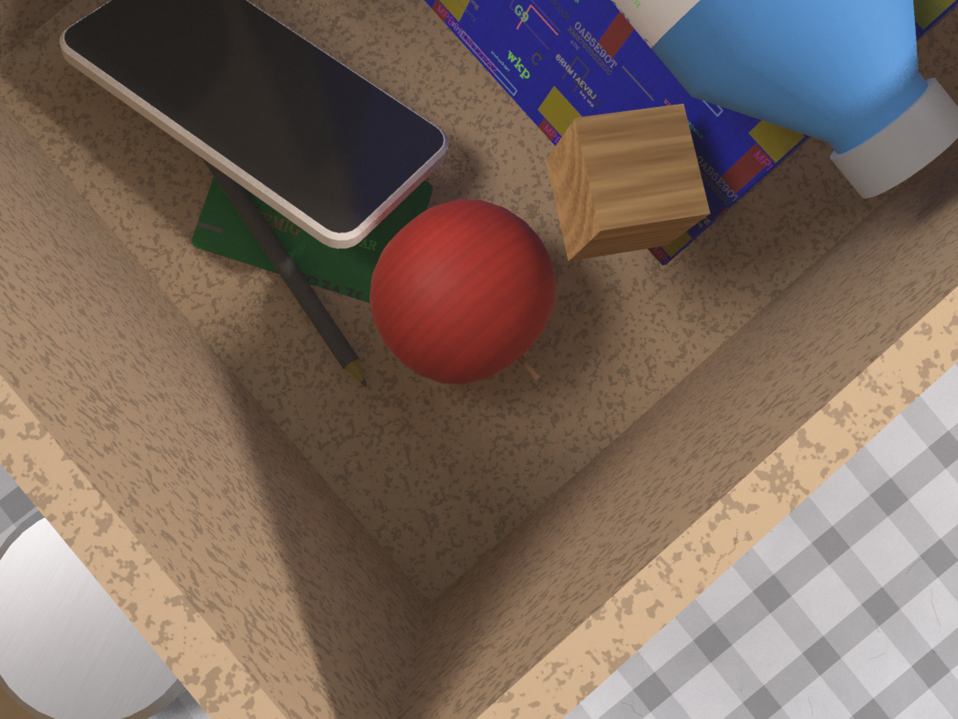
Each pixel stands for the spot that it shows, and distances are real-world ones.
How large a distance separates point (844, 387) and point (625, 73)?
186mm

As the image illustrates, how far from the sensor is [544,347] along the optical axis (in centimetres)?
38.6

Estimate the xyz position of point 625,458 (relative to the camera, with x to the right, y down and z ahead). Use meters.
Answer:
(0.047, 0.032, 0.307)

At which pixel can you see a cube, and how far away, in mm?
[626, 181], 294 mm

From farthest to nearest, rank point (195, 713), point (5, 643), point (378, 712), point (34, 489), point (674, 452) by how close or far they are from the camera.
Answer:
point (195, 713) → point (5, 643) → point (674, 452) → point (378, 712) → point (34, 489)

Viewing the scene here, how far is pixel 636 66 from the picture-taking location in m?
0.32

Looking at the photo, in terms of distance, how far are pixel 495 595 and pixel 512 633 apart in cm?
6.4

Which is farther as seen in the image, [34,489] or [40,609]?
[40,609]

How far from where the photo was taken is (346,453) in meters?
0.38

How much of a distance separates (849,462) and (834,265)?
0.313ft

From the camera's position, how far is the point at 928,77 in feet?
1.30

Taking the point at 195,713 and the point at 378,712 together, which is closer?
the point at 378,712

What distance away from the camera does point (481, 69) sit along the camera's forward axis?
15.60 inches

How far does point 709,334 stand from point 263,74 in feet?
0.66

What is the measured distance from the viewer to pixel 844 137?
0.24 meters

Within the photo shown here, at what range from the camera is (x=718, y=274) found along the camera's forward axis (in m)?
0.39

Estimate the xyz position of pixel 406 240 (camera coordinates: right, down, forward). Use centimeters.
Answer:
(-2.5, -4.1, 33.2)

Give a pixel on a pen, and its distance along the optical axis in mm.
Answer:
[290, 273], 381 mm

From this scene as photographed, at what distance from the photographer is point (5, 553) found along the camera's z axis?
34.7 cm
